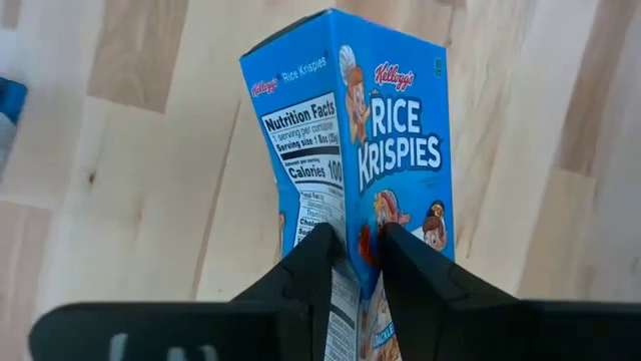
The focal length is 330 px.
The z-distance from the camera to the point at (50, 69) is 7.7 inches.
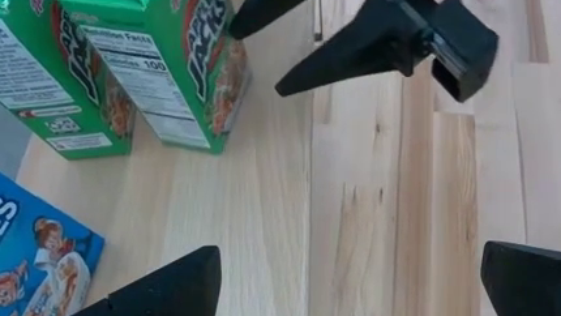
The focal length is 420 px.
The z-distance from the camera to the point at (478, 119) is 17.7 inches.
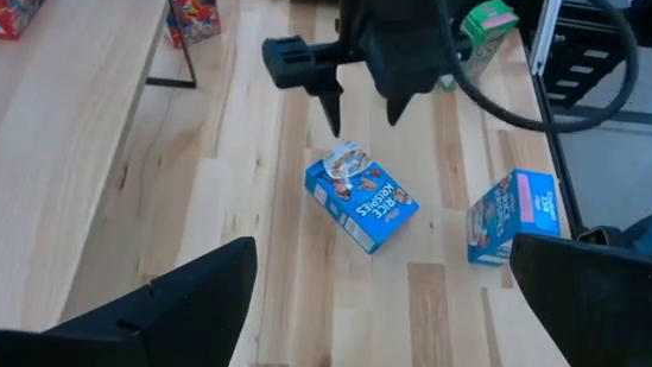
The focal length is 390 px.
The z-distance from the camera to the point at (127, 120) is 13.3 inches.
